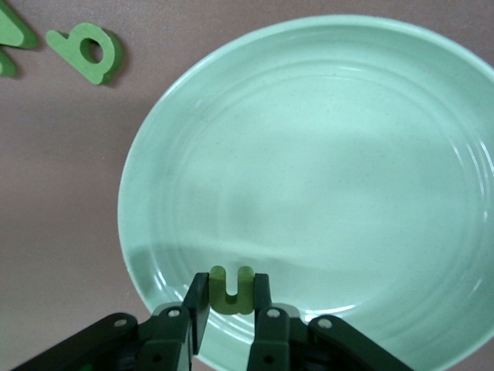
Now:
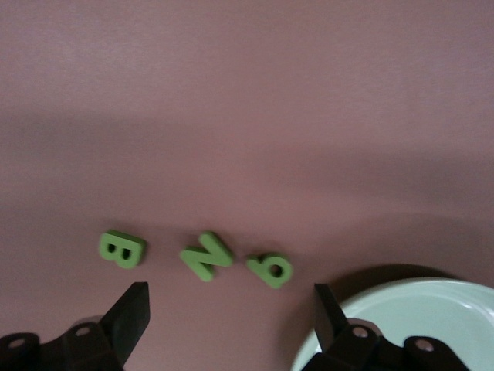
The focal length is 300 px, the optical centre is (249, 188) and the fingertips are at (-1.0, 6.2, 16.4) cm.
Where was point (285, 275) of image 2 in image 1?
[107, 58]
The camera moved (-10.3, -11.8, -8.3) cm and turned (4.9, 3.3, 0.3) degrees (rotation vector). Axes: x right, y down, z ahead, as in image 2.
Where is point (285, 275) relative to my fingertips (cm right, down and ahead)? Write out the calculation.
In image 1: (107, 58)
Lens distortion: small
With the camera's turn undone = (107, 58) rotated by (-4.9, -3.3, -0.3) degrees = (90, 85)
Parallax in x = 90 - 285 = -195 px
Pixels from centre = 90 - 249 = -159 px
Depth = (focal length * move right - pixels from centre * move ahead) / parallax = (300 * (-10.3) - (-159) * (-8.3)) / (-195) = (-3090 - 1319.7) / (-195) = -4409.7 / (-195) = 22.6 cm
Right of the camera = (x - centre x) * depth / focal length = (285 - 249) * 22.6 / 300 = 2.7 cm
Down from the camera = (y - centre y) * depth / focal length = (275 - 188) * 22.6 / 300 = 6.6 cm
Offset = (right, down, depth) - fingertips = (2.7, 6.6, 22.6) - (-1.0, 6.2, 16.4) = (3.7, 0.4, 6.2) cm
Between the fingers? no
